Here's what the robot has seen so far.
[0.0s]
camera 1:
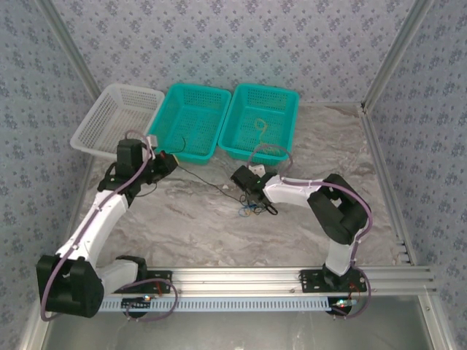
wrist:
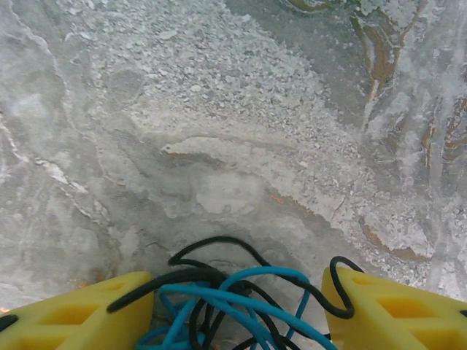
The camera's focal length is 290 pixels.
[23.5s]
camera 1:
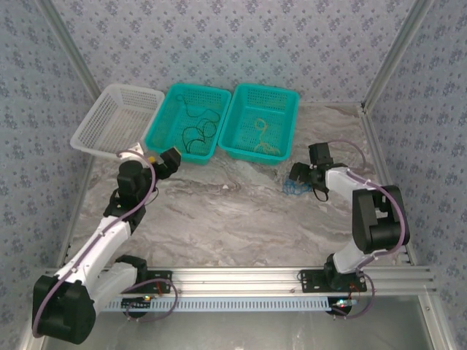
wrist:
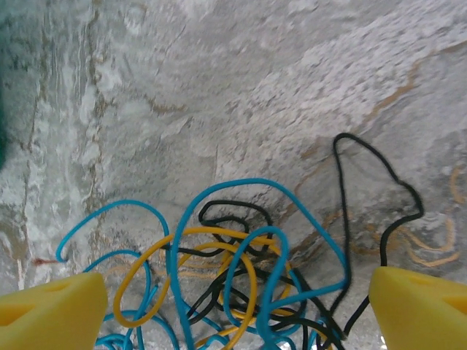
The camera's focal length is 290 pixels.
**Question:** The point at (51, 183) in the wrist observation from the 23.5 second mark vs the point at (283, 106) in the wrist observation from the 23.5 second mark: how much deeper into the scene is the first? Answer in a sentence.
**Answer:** The depth gap between the point at (283, 106) in the wrist observation from the 23.5 second mark and the farther point at (51, 183) in the wrist observation from the 23.5 second mark is 2.1 centimeters.

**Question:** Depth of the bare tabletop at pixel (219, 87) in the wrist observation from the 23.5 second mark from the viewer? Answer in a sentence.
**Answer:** The camera is separated from the bare tabletop at pixel (219, 87) in the wrist observation from the 23.5 second mark by 11.9 centimeters.

